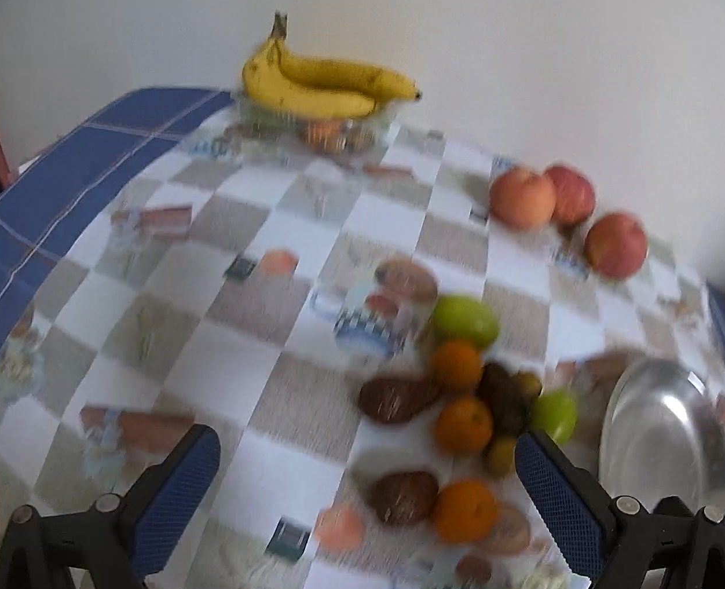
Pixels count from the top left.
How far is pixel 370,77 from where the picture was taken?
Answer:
33.6 cm.
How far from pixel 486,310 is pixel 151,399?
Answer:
23.8 cm.
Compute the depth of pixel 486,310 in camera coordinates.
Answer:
24.5 cm.
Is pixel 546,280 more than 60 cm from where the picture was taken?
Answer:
No.
